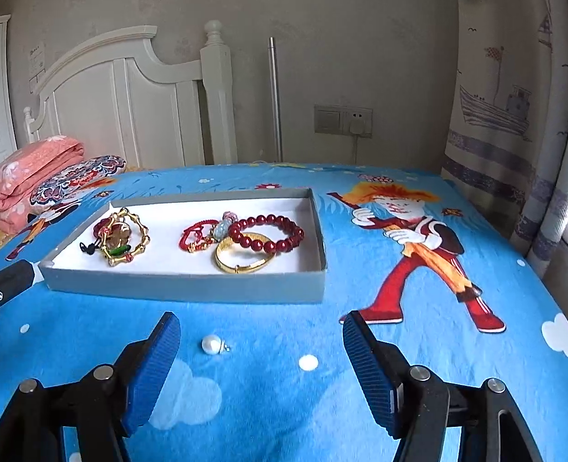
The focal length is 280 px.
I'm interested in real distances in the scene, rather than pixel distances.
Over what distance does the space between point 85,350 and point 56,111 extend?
1548 millimetres

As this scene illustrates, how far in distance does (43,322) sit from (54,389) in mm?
207

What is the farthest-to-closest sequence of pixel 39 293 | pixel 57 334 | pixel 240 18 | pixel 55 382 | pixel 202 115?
pixel 202 115, pixel 240 18, pixel 39 293, pixel 57 334, pixel 55 382

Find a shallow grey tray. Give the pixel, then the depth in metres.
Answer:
(187, 288), 0.212 metres

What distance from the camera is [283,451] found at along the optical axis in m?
0.116

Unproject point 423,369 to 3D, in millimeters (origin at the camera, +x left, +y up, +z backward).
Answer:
(-44, -42, -72)

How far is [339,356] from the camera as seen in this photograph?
17.3cm

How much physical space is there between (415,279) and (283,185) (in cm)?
27.8

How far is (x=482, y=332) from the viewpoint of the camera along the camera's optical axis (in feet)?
0.577

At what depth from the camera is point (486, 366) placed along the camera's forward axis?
0.485 ft

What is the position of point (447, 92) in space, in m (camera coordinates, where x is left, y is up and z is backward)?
(-0.480, 0.405, -0.645)

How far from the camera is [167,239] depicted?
0.308 metres

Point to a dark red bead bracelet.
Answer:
[266, 233]

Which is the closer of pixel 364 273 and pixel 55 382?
pixel 55 382

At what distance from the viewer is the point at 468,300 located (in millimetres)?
210

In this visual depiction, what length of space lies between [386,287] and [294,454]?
16.0 cm

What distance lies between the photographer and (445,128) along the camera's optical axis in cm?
69.8

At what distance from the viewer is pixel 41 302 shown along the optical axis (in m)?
0.210

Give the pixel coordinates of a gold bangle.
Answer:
(244, 260)

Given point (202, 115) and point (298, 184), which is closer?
point (298, 184)
